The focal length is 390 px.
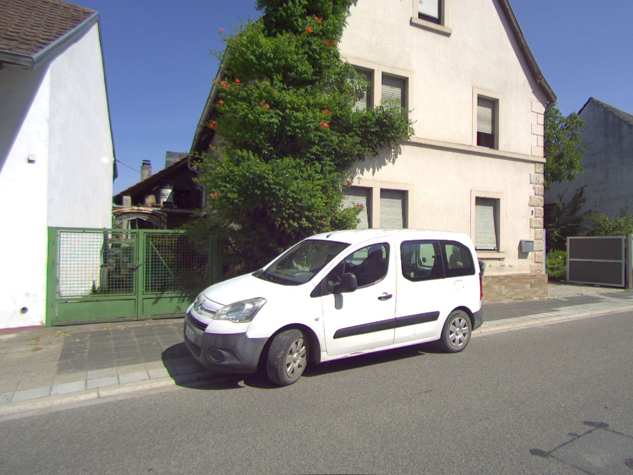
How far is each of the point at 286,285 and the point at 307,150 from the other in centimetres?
417

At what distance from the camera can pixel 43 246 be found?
664 cm

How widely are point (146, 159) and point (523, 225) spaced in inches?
750

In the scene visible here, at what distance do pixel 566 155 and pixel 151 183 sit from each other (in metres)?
20.0

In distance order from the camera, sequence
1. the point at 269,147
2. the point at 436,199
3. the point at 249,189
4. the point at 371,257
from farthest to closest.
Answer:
the point at 436,199 > the point at 269,147 > the point at 249,189 > the point at 371,257

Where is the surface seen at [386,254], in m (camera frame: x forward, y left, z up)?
(5.11, -0.93, -0.22)

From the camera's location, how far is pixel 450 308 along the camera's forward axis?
18.5 ft

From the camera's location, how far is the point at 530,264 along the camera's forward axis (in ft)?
36.0

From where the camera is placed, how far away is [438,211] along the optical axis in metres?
9.70

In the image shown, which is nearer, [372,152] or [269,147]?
[269,147]

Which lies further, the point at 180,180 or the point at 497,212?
the point at 180,180

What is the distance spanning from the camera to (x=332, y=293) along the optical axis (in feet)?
15.2

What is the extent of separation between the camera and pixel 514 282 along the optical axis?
1063cm

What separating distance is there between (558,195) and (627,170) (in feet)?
12.0

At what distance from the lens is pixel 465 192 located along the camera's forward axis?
10.0 m

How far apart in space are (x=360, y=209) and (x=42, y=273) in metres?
6.06

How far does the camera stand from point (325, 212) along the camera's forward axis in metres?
8.47

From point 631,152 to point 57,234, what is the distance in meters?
24.5

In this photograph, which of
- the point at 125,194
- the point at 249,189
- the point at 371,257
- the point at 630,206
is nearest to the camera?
the point at 371,257

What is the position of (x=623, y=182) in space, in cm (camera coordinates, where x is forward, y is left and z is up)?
(1955, -1611, 277)

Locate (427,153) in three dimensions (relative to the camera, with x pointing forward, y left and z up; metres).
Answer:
(9.63, -2.78, 2.03)

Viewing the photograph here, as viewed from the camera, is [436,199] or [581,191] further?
[581,191]

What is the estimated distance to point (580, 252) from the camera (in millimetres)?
14938
